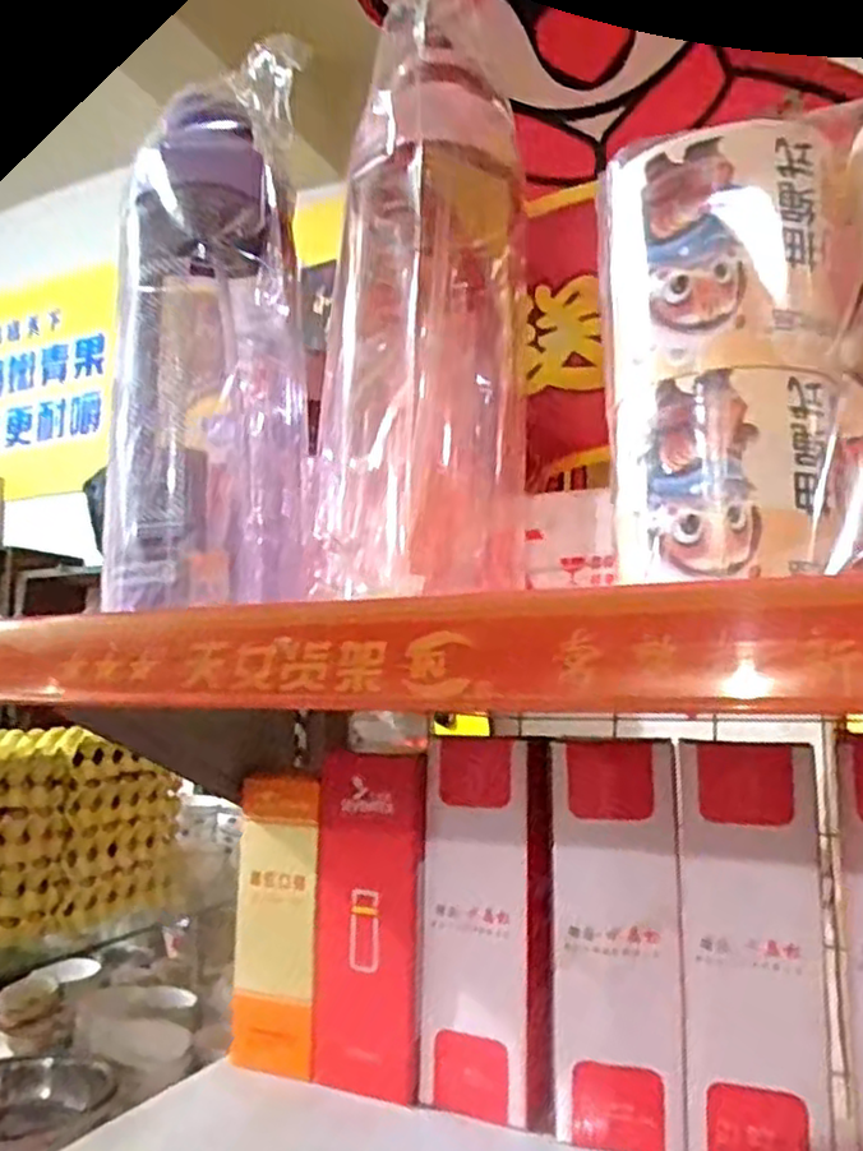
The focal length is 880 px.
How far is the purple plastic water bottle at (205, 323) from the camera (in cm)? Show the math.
Endpoints: (256, 43), (234, 602)
True span ≈ 29.5 cm
Span in the image = √((256 − 234)² + (602 − 43)²) = 559 px
Distance from the camera = focal length × true span / span in the image = 880 × 29.5 / 559 = 46.4 cm
